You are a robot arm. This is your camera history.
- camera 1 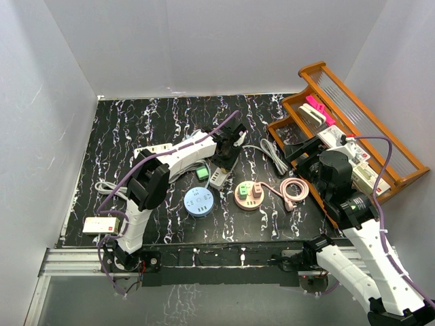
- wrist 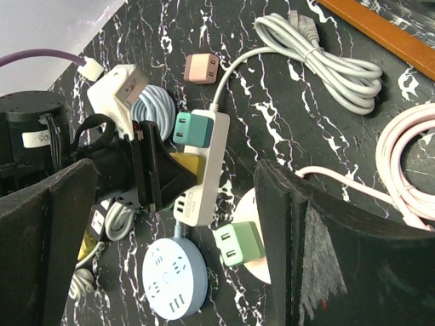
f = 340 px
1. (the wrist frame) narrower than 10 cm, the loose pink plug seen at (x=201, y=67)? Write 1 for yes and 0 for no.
1
